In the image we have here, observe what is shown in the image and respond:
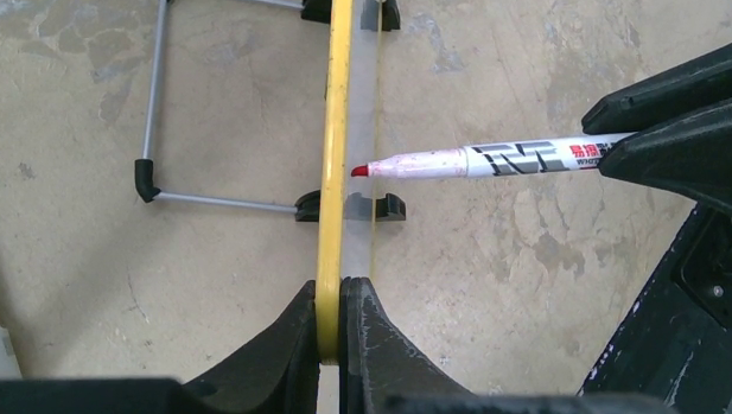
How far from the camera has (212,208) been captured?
32.4cm

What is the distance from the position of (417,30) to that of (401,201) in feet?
0.475

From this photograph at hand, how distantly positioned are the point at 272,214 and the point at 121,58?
0.139 m

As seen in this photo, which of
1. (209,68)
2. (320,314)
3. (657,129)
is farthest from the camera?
(209,68)

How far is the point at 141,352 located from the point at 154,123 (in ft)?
0.461

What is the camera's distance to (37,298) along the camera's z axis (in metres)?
0.285

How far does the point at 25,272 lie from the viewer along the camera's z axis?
286 millimetres

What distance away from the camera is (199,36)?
0.344 m

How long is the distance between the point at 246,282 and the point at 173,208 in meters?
0.065

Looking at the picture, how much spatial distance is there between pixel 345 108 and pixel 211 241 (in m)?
0.214

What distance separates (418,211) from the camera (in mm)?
368

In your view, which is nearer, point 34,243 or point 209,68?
point 34,243

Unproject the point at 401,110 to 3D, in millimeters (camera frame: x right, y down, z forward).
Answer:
(27, -72, 381)

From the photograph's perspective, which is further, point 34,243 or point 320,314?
point 34,243

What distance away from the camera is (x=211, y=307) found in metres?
0.312

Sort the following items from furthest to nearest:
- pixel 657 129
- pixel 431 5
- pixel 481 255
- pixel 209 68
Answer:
pixel 431 5, pixel 481 255, pixel 209 68, pixel 657 129

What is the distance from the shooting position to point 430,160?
15.0 centimetres

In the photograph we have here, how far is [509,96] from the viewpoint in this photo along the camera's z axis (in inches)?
16.30

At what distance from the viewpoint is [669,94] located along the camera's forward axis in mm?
148

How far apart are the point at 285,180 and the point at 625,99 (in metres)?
0.233

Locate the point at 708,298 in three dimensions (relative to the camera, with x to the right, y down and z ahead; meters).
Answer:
(0.286, 0.076, 0.421)

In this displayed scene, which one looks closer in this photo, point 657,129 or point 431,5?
point 657,129

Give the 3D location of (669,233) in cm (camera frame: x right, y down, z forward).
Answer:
(26.2, 2.2, 43.7)
